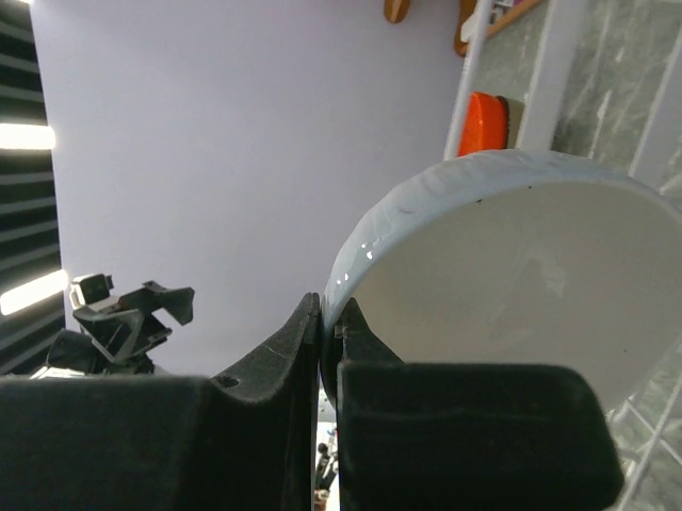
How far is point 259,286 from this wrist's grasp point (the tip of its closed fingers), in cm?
82.4

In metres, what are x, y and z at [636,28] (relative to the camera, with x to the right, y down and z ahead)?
(0.202, -0.157, 0.291)

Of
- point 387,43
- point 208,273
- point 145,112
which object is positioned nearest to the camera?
point 387,43

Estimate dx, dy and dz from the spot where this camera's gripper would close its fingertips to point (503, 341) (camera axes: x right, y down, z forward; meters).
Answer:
(0.069, 0.021, 0.029)

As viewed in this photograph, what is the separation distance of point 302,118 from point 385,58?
198mm

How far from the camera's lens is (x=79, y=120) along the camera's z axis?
33.76 inches

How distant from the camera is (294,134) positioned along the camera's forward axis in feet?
2.781

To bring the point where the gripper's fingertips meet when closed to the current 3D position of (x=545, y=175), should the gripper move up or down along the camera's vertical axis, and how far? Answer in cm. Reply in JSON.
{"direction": "up", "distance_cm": 3.6}

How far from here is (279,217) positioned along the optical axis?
2.947 ft

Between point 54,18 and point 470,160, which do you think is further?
point 54,18

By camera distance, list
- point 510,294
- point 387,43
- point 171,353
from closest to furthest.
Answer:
point 510,294 → point 387,43 → point 171,353

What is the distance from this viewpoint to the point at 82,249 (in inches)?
37.04

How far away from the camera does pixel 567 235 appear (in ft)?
0.490

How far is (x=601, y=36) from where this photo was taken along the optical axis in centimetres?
33.7

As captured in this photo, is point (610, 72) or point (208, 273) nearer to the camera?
point (610, 72)

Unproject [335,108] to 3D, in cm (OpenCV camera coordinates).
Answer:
(-2.7, -28.7, 83.0)

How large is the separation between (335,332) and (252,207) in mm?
822

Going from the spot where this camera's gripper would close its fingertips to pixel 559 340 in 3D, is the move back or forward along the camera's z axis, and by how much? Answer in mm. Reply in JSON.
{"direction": "forward", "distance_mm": 20}

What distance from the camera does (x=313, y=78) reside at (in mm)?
815

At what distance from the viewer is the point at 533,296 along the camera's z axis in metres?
0.170

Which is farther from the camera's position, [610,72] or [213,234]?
[213,234]

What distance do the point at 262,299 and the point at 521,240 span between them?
848 millimetres

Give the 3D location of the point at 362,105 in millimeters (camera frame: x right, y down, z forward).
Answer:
(27, -290, 827)

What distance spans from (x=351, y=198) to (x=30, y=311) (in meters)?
2.021

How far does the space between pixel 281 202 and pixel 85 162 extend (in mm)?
427

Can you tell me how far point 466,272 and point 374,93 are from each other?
726 millimetres

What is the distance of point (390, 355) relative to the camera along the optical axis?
0.090 metres
